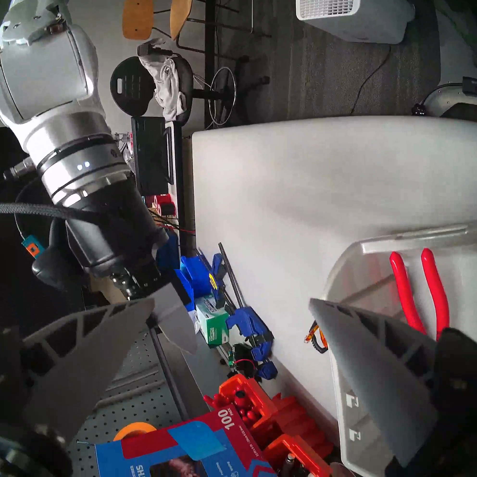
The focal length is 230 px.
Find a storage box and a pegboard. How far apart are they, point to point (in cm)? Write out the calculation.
Storage box: at (212, 318), depth ≈ 68.7 cm
Pegboard: at (154, 408), depth ≈ 53.4 cm
Offset across the image ≈ 23.2 cm
Depth offset = 68.7 − 53.4 = 15.3 cm
Straight-line distance = √(offset across the image² + depth offset²) = √(23.2² + 15.3²) = 27.8 cm
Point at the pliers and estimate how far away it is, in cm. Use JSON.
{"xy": [432, 279], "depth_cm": 18.6}
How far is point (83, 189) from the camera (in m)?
0.172
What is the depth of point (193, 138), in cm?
73.0
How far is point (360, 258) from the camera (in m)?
0.222
